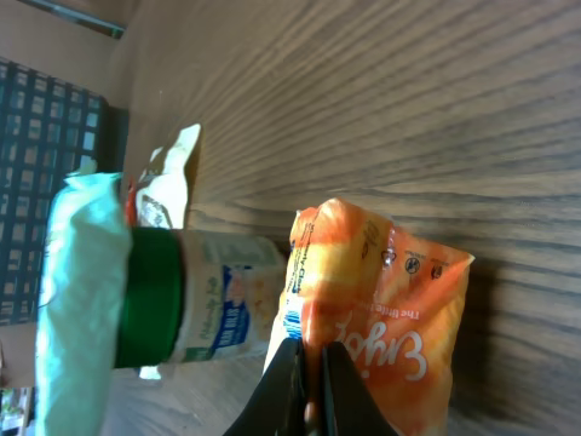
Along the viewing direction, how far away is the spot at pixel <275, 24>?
~26.8 cm.
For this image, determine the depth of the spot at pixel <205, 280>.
~18.0 cm.
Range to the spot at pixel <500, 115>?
~12.5 cm.
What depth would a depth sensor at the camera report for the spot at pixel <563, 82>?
~11.0 cm.
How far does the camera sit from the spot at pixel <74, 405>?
~15.1 cm.
